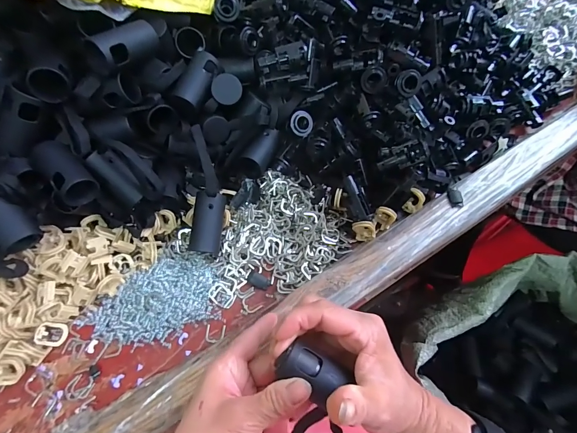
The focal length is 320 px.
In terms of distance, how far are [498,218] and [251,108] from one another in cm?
66.9

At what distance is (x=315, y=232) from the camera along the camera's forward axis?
13.61 inches

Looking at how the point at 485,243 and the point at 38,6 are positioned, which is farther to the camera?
the point at 485,243

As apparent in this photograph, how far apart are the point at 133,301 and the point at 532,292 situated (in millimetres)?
612

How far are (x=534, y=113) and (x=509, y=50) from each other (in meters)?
0.085

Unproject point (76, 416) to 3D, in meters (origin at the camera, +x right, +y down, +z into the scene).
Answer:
(-0.189, 0.178, 0.283)

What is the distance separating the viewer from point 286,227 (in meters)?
0.351

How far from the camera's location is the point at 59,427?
280 millimetres

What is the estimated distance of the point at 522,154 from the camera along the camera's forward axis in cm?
37.3

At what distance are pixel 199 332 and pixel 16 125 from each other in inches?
9.82

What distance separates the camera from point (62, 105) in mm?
293

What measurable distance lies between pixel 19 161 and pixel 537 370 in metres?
0.719

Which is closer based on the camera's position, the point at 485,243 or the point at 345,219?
the point at 345,219

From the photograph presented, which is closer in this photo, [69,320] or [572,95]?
[69,320]

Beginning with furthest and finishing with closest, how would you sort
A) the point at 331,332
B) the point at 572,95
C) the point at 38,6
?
1. the point at 572,95
2. the point at 38,6
3. the point at 331,332

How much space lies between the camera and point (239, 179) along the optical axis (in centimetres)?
37.1

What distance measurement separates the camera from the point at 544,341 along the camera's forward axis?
19.91 inches

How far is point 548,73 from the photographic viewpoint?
1.414 ft

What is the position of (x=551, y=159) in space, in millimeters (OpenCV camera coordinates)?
(311, -67, 373)

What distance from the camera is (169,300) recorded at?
31.3cm

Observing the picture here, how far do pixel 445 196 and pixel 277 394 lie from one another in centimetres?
27.5

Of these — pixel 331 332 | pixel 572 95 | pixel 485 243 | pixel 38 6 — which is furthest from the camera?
pixel 485 243

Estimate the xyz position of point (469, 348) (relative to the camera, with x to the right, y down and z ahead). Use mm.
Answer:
(311, 226, 543)
